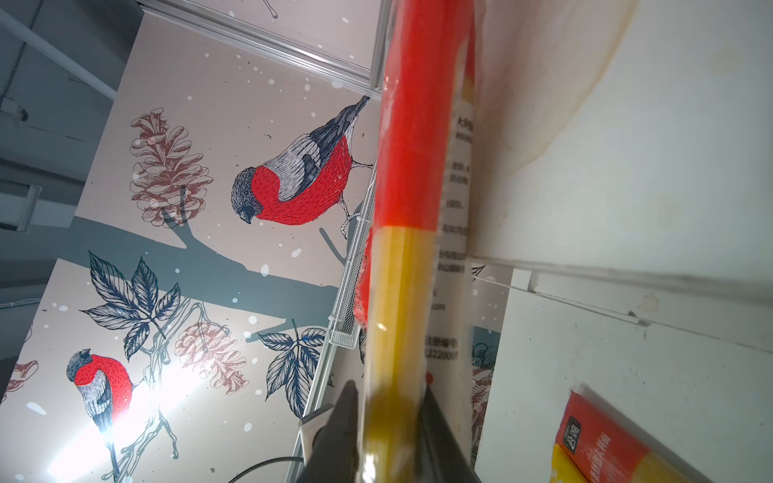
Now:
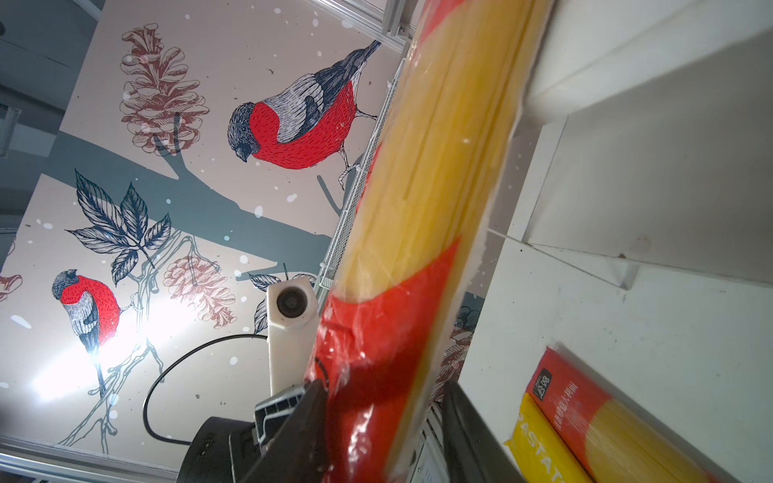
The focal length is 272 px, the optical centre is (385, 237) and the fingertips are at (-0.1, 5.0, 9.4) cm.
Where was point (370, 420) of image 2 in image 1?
out of view
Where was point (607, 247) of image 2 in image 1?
[616, 304]
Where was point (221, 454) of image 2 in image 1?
out of view
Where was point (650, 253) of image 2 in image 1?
[659, 312]
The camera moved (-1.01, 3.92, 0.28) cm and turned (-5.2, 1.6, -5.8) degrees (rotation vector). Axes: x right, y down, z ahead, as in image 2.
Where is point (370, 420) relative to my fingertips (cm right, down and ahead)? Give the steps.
Same point in image 1: out of view, so can't triangulate
Estimated depth ≈ 7.7 cm
Right of the camera ≈ -0.4 cm
Down from the camera ≈ 4.8 cm
Offset = (right, down, depth) − fingertips = (-0.4, 4.8, 7.7) − (-0.1, 5.0, 9.4) = (-0.3, -0.2, -1.7) cm
If I closed now, would that point be between the fingertips? yes
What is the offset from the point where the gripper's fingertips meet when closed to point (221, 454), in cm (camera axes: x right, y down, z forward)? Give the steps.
Same point in image 1: out of view, so can't triangulate
Estimated depth ≈ 20.3 cm
Right of the camera ≈ -12.3 cm
Down from the camera ≈ 15.2 cm
Offset = (right, down, depth) − fingertips = (-12.3, 15.2, 20.3) − (-0.1, 5.0, 9.4) = (-12.2, 10.2, 10.9) cm
If I closed now, would that point be between the fingertips? no
